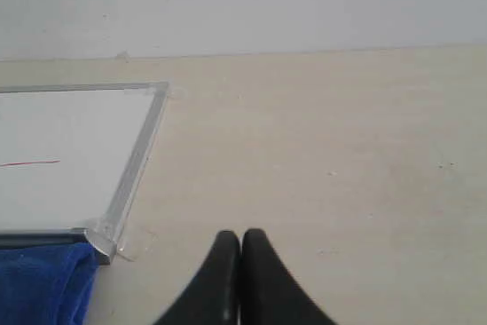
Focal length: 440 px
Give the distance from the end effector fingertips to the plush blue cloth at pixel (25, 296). 223 millimetres
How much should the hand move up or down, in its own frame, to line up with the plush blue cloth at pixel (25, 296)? 117 millimetres down
